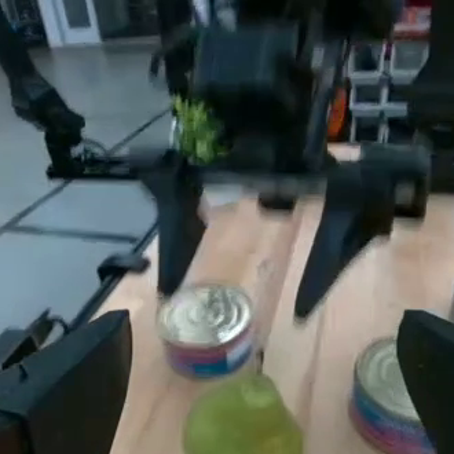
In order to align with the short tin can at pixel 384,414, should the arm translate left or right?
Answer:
right
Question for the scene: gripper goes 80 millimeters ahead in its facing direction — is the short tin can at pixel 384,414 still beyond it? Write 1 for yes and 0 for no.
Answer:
1
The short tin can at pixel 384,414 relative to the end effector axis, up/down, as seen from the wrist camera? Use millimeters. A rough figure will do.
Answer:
150 millimeters down
